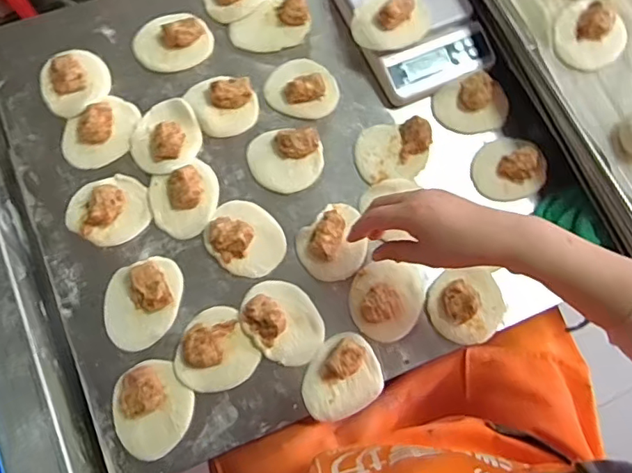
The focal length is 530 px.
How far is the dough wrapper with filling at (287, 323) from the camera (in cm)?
58.8
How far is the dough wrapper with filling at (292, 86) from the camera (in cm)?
68.4
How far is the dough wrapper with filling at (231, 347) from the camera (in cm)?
57.6
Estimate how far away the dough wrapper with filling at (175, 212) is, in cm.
62.8
